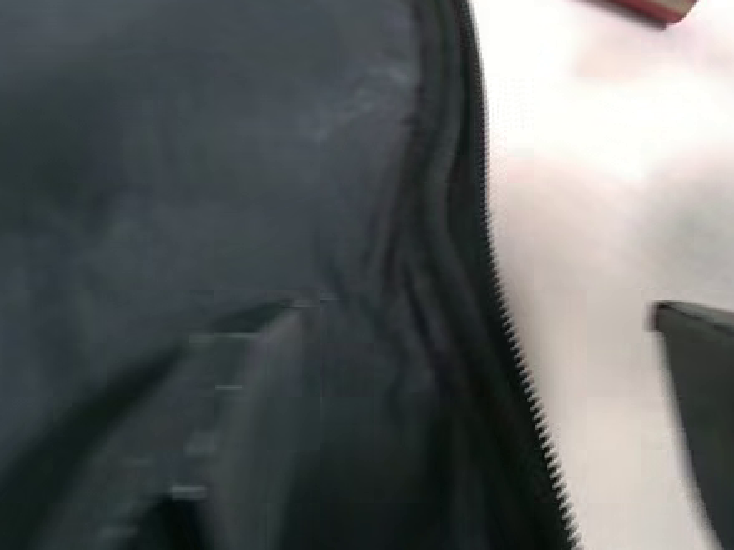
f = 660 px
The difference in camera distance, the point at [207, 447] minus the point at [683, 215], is -13.7 cm.
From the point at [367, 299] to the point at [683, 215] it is 12.2 cm.
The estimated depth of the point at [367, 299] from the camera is 13.6 cm.
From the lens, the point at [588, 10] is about 24.8 cm away.
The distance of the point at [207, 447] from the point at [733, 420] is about 6.3 cm.
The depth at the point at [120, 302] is 12.7 cm.
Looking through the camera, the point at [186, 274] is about 13.1 cm away.
